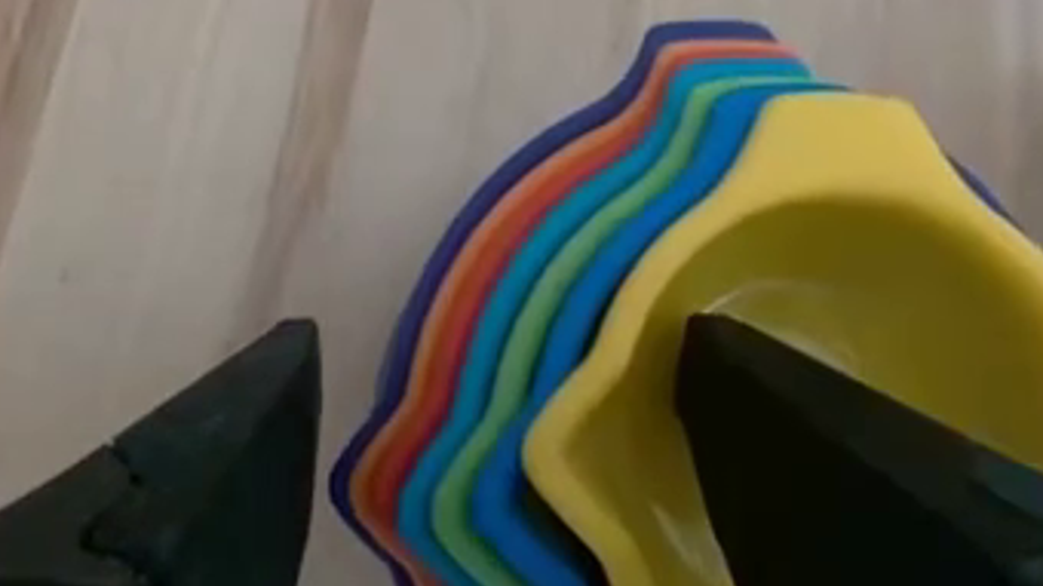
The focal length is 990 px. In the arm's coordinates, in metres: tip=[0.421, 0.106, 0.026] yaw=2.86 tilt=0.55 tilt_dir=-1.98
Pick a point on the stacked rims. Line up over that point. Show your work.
Stacked rims: at (446, 474)
Spot straight below the gripper: (499, 354)
Offset right in the image ~ -0.007 m
Offset up in the image ~ -0.012 m
Image right, in the arm's axes = (cos(yaw), sin(yaw)) = (cos(2.86), sin(2.86)) = (-0.961, 0.278)
Image up, in the arm's axes = (-sin(yaw), cos(yaw)) = (-0.278, -0.961)
Move = offset right * image right + offset up * image up = -0.007 * (-0.961, 0.278) + (-0.012) * (-0.278, -0.961) = (0.010, 0.010) m
Goal = tip + move = (0.421, 0.106) + (0.010, 0.010) = (0.431, 0.116) m
Length of the move = sqrt(0.010**2 + 0.010**2) = 0.014 m
Lined up before moving (within 0.02 m)? 0.014 < 0.02, so yes
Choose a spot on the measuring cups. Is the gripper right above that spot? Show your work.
Measuring cups: at (897, 299)
Spot straight below the gripper: (499, 354)
Offset right in the image ~ 0.044 m
Offset up in the image ~ 0.006 m
Image right, in the arm's axes = (cos(yaw), sin(yaw)) = (cos(2.86), sin(2.86)) = (-0.961, 0.278)
Image up, in the arm's axes = (-sin(yaw), cos(yaw)) = (-0.278, -0.961)
Move = offset right * image right + offset up * image up = 0.044 * (-0.961, 0.278) + 0.006 * (-0.278, -0.961) = (-0.044, 0.006) m
Goal = tip + move = (0.421, 0.106) + (-0.044, 0.006) = (0.377, 0.112) m
Length of the move = sqrt((-0.044)**2 + 0.006**2) = 0.044 m
Lined up (within 0.02 m)? 0.044 >= 0.02, so no
